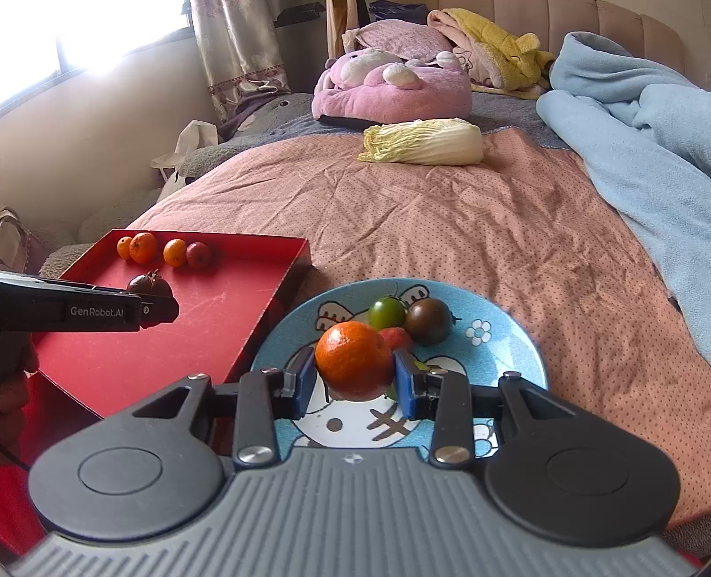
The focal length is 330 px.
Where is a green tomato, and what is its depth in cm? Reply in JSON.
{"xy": [386, 313], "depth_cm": 25.9}
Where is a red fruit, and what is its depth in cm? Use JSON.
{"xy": [198, 253], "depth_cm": 34.7}
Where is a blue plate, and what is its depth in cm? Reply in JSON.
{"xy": [485, 345], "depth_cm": 24.5}
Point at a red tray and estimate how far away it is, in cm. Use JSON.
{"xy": [233, 301], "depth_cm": 31.1}
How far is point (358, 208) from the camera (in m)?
0.425
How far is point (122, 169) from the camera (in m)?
1.112
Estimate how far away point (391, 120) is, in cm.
58.3
